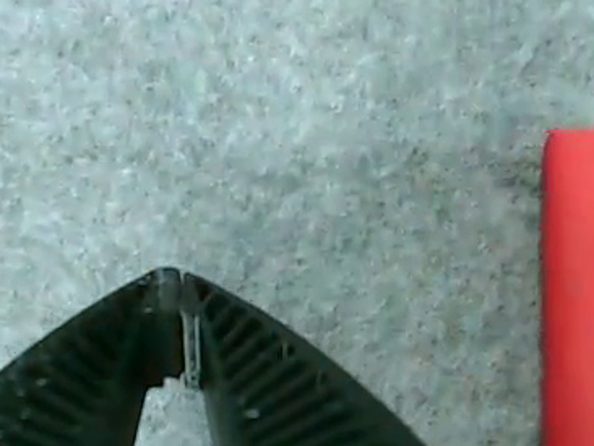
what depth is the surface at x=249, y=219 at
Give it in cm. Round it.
15

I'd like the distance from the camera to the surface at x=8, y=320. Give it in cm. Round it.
14

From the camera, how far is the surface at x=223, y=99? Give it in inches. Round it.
6

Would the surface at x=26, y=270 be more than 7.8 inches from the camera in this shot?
No

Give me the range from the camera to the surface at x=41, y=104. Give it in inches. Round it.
5

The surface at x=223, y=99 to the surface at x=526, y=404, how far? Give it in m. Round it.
0.09

